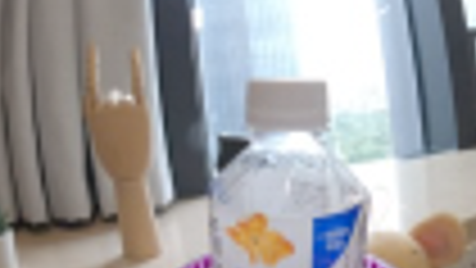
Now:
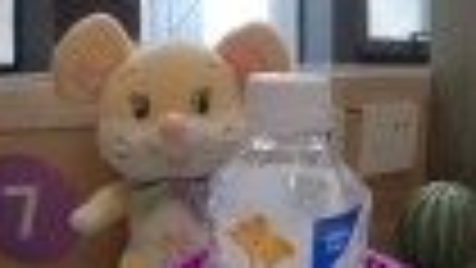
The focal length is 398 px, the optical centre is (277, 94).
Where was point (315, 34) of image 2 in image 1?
[438, 120]
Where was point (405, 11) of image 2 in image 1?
out of view
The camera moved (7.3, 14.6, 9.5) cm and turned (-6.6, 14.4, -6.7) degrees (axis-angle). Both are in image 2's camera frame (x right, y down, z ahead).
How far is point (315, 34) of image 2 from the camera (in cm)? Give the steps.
Match in image 1: (438, 120)
Lens distortion: too large to triangulate
Depth by eye ≈ 109.6 cm
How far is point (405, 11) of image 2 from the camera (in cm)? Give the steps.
Match in image 1: out of view, so can't triangulate
Depth by eye ≈ 121.2 cm
